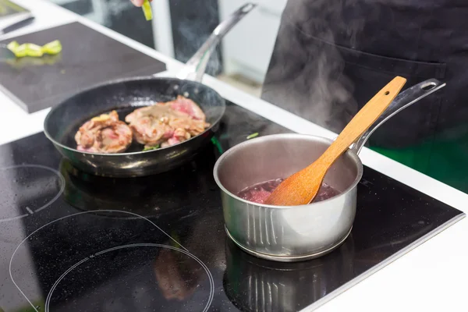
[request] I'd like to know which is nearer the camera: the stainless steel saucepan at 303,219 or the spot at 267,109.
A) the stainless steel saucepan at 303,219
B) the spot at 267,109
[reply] A
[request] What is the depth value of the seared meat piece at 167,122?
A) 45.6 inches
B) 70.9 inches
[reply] A
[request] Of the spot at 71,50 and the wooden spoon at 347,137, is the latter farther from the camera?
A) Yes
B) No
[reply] B
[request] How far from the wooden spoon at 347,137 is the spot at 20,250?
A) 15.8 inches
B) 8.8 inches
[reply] A
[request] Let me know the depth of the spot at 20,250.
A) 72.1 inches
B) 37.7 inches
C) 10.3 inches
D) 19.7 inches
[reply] B
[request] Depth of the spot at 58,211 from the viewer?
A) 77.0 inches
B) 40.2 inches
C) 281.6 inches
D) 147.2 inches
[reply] B
